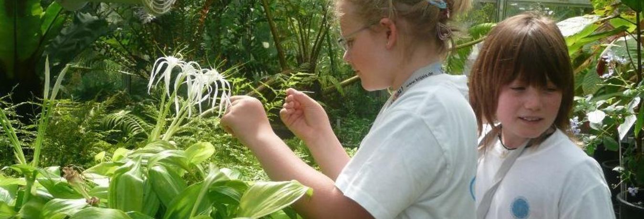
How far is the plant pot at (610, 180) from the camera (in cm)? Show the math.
Edges: (602, 161), (617, 203)
Actual span ≈ 26.4 cm
Apparent span = √((617 − 602)² + (203 − 161)²) = 45 px
Focal length ≈ 730 px
Distance from the camera = focal length × actual span ÷ apparent span = 730 × 26.4 ÷ 45 = 428.3 cm
